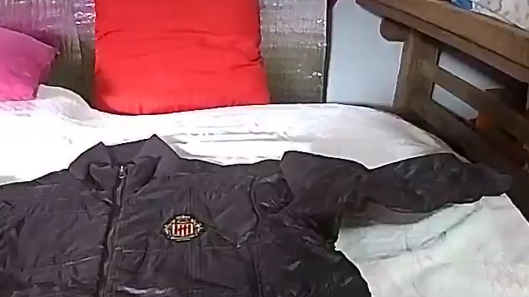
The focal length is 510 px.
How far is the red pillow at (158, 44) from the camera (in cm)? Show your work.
Actual size ~ 38.3 cm
Endpoints: (95, 51), (259, 35)
Size in the image = sqrt((259 - 95)**2 + (51 - 35)**2) = 165 px
Distance = focal length * actual size / size in the image = 510 * 38.3 / 165 = 118.4 cm
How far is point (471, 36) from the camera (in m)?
0.705
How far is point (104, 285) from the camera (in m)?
0.510
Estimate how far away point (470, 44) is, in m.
0.733
